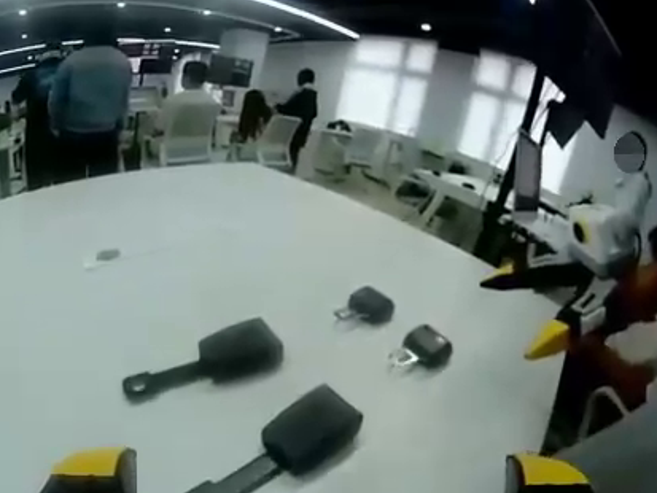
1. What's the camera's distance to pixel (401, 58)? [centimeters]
497.6 centimeters
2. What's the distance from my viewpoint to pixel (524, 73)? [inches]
151.8 inches
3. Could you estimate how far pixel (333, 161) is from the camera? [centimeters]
487.3 centimeters
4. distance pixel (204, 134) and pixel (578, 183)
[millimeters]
4464 millimeters
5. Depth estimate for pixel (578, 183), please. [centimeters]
358.3 centimeters
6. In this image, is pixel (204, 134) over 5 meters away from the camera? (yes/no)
no
